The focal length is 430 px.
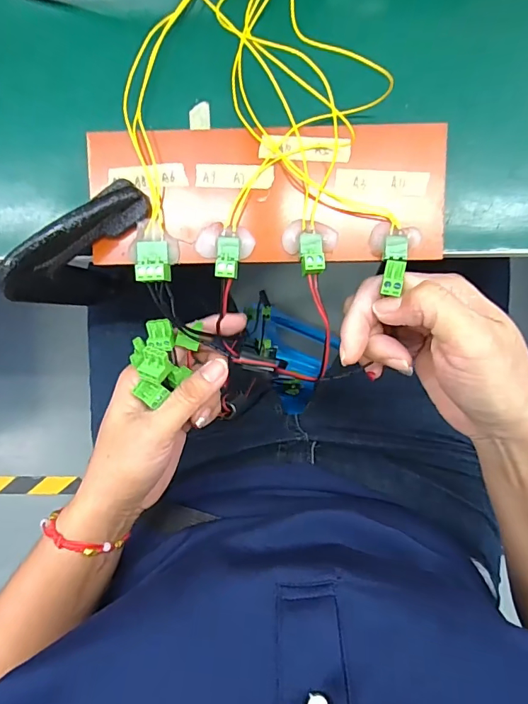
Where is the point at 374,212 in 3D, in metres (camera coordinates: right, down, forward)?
(0.062, -0.078, 0.242)

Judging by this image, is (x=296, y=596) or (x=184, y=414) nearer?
(x=296, y=596)

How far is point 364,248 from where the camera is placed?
0.245 metres

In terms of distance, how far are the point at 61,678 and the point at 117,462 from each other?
4.40 inches

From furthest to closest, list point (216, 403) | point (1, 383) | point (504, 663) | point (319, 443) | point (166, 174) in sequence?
point (1, 383)
point (319, 443)
point (216, 403)
point (166, 174)
point (504, 663)

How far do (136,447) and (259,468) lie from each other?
5.05 inches

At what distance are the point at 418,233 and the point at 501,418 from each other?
10.9cm

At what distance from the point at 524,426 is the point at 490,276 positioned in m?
0.347

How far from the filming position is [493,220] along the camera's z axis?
25.0cm

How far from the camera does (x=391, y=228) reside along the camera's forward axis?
23.9 cm

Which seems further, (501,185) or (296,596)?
(501,185)

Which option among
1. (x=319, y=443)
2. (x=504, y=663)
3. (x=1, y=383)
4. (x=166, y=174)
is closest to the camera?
(x=504, y=663)

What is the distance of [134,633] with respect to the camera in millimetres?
200

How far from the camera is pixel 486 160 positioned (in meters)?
0.247

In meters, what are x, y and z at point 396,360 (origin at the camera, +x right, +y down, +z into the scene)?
(0.075, 0.005, 0.248)

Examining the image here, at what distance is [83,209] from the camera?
0.222 metres

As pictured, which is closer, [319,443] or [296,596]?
[296,596]

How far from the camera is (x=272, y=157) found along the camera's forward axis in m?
0.236

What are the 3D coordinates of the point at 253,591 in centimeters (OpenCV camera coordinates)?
(-0.5, 11.7, 21.2)

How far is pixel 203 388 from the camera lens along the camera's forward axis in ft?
0.944

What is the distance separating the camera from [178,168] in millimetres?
243

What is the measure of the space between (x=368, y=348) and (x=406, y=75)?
15.9 centimetres

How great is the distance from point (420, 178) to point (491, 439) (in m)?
0.157
